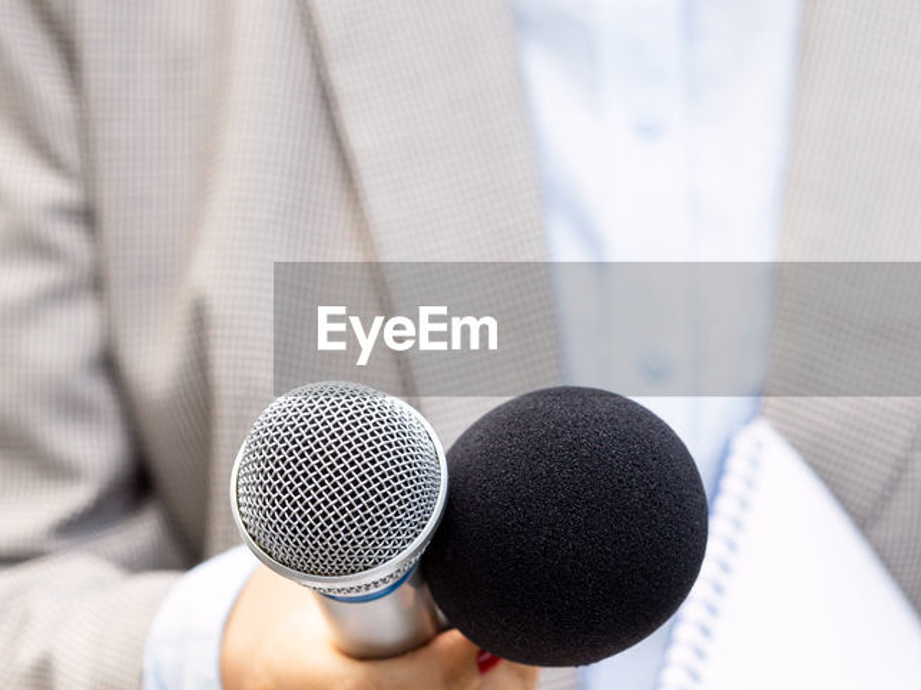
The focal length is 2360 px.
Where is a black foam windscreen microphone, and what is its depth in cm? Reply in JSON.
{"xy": [567, 527], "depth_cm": 60.8}
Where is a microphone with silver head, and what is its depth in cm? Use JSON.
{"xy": [347, 510], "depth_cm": 57.0}
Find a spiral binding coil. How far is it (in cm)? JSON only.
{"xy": [693, 630], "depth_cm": 82.3}
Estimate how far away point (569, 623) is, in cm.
61.1
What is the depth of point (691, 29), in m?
0.947
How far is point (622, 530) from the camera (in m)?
0.614
